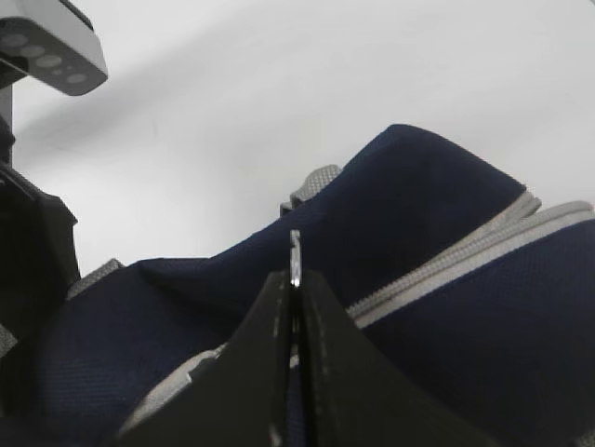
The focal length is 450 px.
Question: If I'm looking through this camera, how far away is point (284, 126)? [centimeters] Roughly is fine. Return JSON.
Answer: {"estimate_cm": 46}

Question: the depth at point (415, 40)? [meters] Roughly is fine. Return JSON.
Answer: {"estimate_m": 0.47}

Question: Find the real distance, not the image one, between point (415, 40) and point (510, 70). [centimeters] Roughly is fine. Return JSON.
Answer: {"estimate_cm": 10}

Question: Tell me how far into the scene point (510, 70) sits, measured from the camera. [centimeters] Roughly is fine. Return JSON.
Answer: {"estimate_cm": 42}

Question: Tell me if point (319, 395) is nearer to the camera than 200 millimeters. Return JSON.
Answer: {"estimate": true}

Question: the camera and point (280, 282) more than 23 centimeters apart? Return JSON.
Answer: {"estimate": false}

